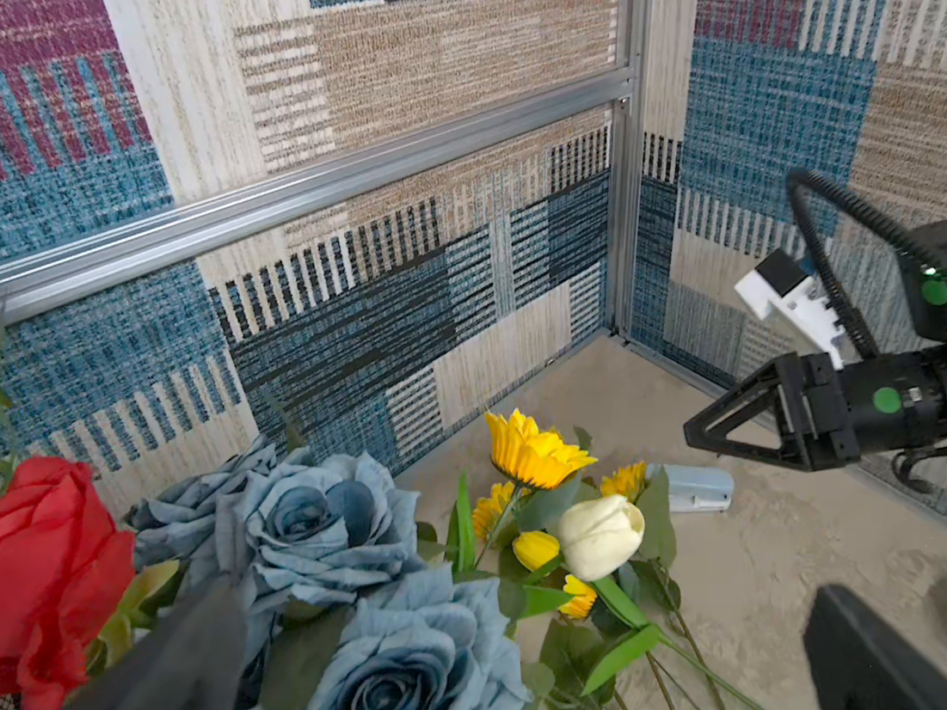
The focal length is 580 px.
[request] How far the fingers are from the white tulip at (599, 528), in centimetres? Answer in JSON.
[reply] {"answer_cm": 20.8}
